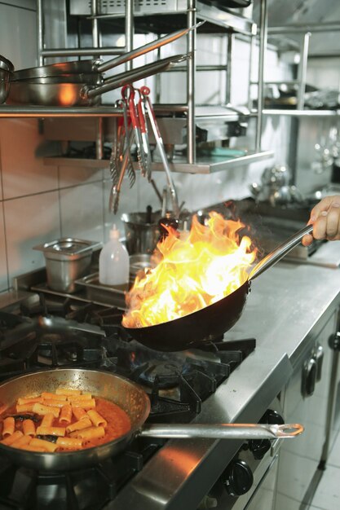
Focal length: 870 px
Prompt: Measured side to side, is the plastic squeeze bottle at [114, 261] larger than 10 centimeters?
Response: Nope

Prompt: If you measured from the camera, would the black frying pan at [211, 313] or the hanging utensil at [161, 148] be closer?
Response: The black frying pan is the nearer one.

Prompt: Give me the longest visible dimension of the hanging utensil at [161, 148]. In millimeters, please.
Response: 344 millimeters, roughly.

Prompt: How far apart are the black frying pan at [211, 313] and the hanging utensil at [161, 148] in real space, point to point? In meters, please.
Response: Just about 0.533 meters.

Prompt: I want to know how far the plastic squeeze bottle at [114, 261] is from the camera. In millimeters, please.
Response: 2375 millimeters or so.

